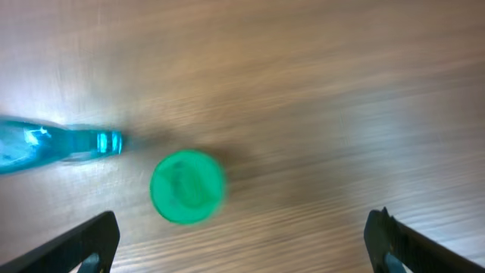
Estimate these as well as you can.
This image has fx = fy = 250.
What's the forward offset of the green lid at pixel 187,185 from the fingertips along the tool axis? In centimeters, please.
9.9
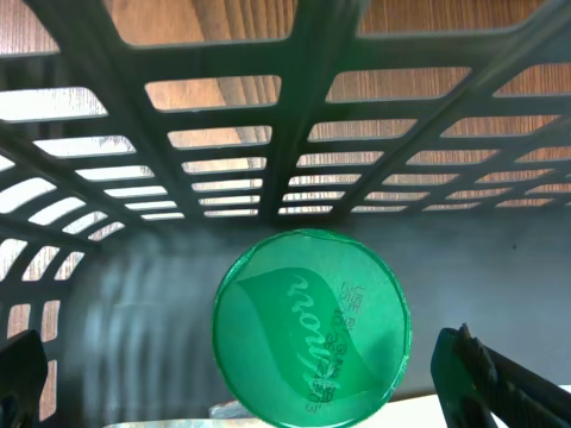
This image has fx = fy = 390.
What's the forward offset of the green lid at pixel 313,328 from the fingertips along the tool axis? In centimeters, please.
2.5
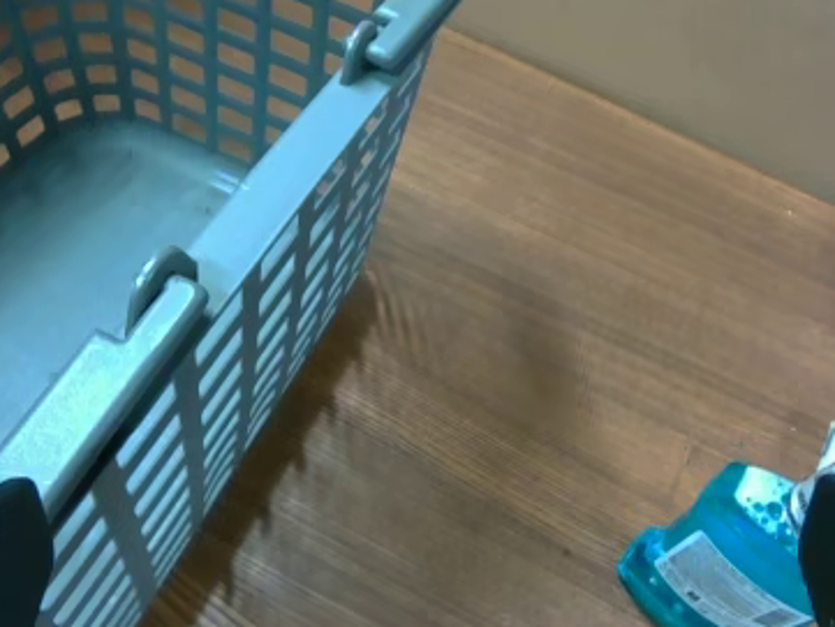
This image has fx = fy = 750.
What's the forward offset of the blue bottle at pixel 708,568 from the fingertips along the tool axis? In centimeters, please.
17.6
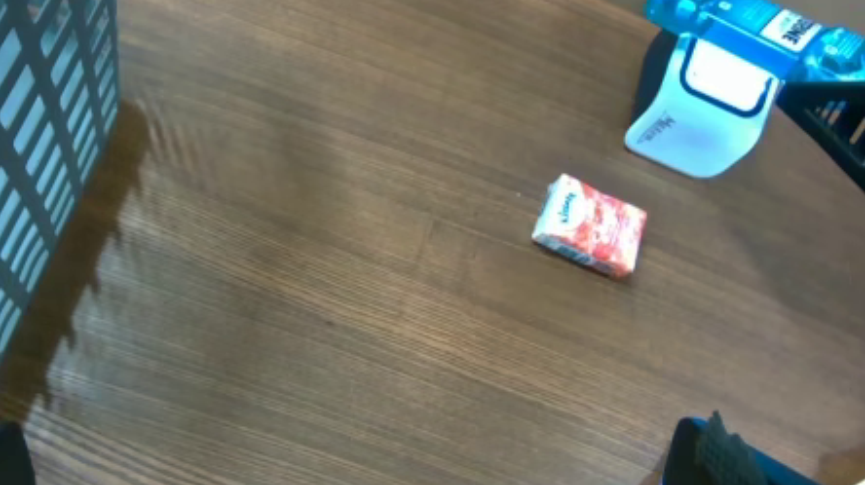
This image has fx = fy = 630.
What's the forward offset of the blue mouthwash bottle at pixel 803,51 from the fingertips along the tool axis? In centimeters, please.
30.9
